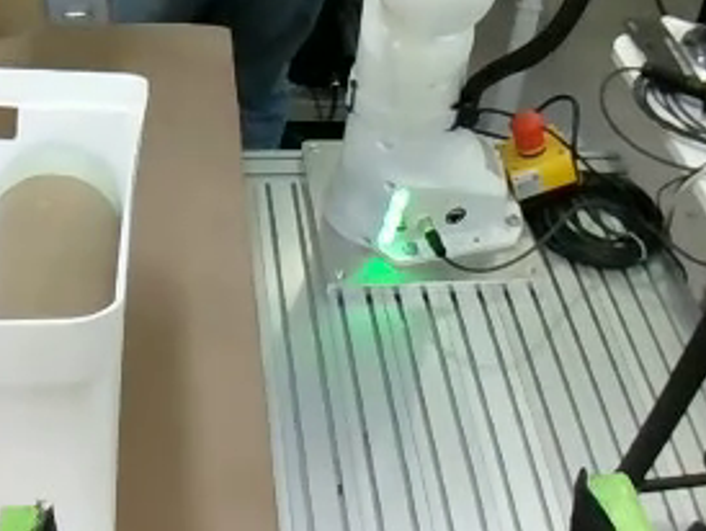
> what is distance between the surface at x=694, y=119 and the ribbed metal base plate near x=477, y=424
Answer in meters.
0.505
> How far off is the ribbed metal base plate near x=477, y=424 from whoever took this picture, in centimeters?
87.0
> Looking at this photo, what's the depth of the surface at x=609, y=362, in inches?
37.4
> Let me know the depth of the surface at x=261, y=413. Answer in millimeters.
673
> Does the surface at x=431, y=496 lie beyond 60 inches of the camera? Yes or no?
No
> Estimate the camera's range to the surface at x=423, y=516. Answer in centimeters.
79.3
